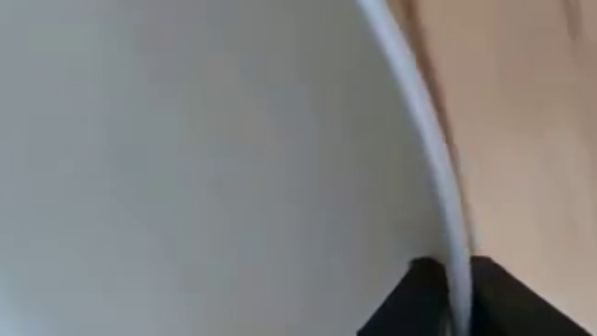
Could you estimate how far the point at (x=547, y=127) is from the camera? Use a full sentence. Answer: The estimated depth of the point at (x=547, y=127) from the camera is 13.4 centimetres.
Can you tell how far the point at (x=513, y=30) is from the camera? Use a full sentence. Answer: The distance between the lens and the point at (x=513, y=30) is 12.7 centimetres.
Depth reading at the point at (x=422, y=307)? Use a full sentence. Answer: From where the picture was taken, the point at (x=422, y=307) is about 8.0 centimetres away.
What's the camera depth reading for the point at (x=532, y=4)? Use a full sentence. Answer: The camera is separated from the point at (x=532, y=4) by 12.4 centimetres.
